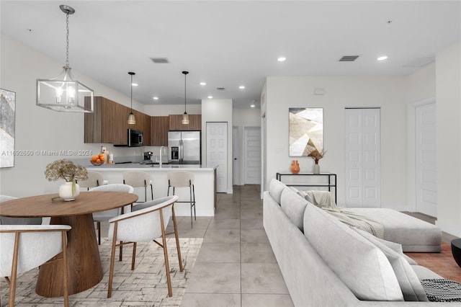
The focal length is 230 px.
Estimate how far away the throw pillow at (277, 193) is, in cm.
285.4
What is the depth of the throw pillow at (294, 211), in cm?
203.5
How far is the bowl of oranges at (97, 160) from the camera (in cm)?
466.0
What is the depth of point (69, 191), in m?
2.146
